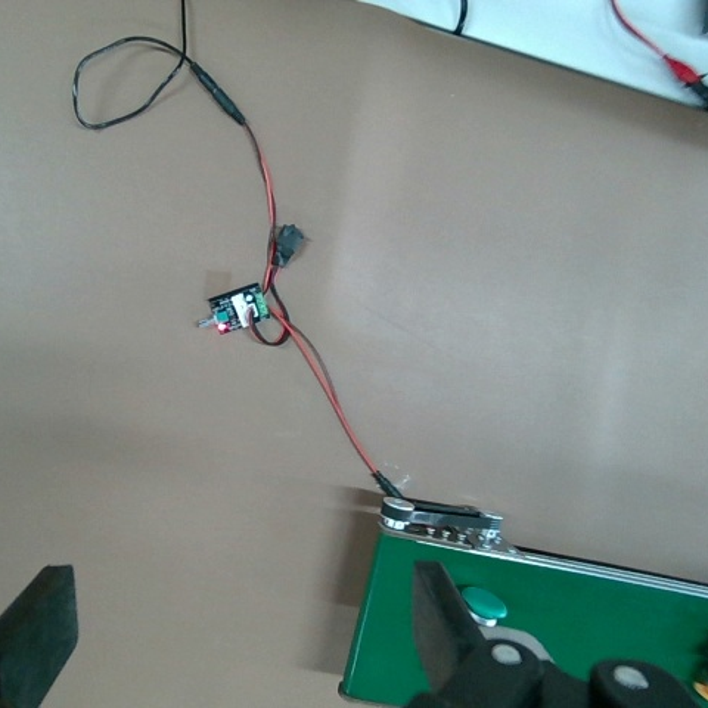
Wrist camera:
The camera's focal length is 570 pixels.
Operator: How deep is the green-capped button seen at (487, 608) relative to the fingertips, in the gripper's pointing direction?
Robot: roughly 31.3 cm
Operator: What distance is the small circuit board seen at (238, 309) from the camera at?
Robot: roughly 52.3 cm
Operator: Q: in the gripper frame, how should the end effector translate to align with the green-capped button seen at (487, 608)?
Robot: 18.6 cm to the right, 18.0 cm down
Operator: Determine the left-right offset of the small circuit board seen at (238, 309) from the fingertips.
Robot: 3.2 cm to the left
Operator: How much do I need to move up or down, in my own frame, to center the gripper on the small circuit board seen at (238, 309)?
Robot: 7.7 cm up
